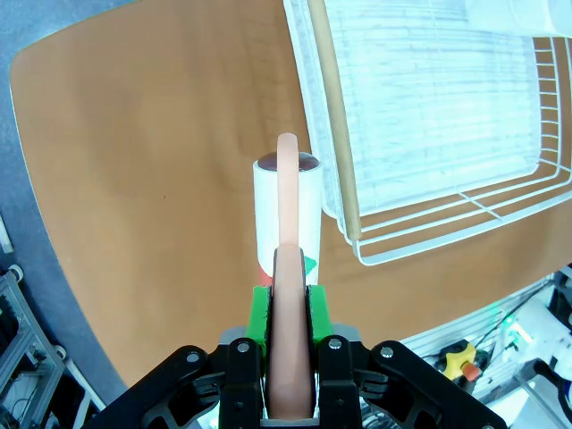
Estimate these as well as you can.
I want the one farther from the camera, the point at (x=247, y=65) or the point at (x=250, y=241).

the point at (x=250, y=241)

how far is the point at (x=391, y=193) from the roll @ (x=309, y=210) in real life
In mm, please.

about 303 mm

